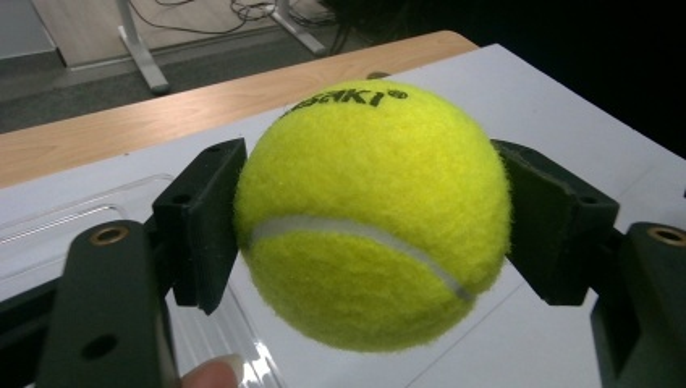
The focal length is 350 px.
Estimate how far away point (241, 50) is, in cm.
169.4
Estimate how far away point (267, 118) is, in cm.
38.8
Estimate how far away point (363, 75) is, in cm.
51.9
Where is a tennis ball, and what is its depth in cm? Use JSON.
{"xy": [372, 220], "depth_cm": 7.0}
